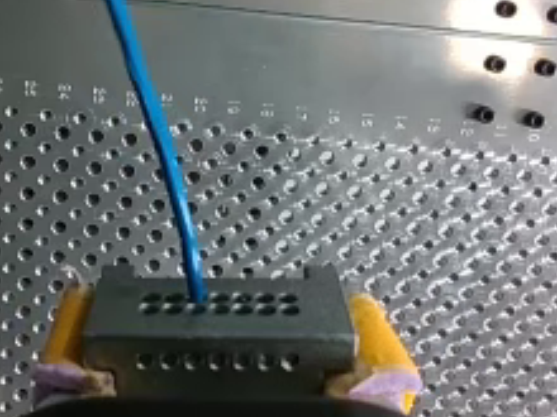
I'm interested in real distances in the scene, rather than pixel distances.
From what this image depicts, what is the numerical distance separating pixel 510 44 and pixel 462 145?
63 millimetres

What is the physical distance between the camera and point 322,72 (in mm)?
447

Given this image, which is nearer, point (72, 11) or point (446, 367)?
point (72, 11)

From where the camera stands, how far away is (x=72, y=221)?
46.0 cm

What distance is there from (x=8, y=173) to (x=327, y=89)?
198 millimetres

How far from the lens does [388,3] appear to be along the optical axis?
0.438 meters

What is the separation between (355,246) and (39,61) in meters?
0.222

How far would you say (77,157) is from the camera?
17.62 inches

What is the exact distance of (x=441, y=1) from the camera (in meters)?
0.441

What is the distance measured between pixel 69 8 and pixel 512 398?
1.245 ft

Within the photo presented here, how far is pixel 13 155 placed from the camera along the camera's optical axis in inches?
17.44

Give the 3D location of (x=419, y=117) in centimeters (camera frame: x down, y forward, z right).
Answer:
(-5.4, 46.1, 8.3)

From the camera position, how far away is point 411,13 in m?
0.441

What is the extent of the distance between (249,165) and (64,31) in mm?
133

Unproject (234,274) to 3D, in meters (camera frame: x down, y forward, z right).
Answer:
(0.042, 0.481, -0.028)

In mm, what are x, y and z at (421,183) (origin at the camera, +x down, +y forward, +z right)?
(-15, 475, 87)

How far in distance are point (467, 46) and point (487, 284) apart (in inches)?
6.00

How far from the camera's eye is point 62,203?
0.456 meters

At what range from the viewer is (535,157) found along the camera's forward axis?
477 mm
